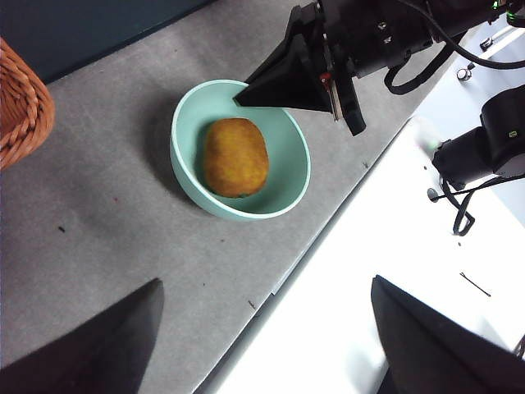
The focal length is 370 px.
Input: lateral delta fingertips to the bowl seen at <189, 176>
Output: Left: 58 millimetres.
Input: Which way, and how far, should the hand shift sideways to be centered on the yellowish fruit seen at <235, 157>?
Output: Left: 28 millimetres.
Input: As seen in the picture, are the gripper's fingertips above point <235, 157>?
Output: No.
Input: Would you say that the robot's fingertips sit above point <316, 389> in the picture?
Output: Yes.
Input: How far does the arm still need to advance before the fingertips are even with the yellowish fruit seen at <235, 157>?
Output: About 194 millimetres.
